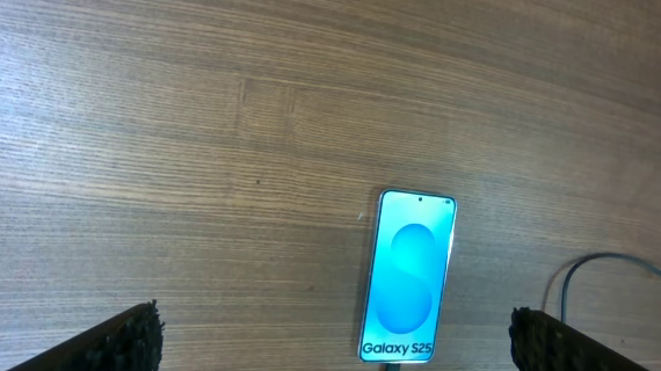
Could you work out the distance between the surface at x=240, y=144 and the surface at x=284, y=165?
36 mm
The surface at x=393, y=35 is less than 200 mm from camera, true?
no
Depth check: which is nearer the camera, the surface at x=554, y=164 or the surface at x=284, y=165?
the surface at x=284, y=165
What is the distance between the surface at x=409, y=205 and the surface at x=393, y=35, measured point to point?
139 mm
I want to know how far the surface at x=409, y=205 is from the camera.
308 mm
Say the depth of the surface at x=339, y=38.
294 mm
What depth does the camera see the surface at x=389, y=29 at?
303 mm
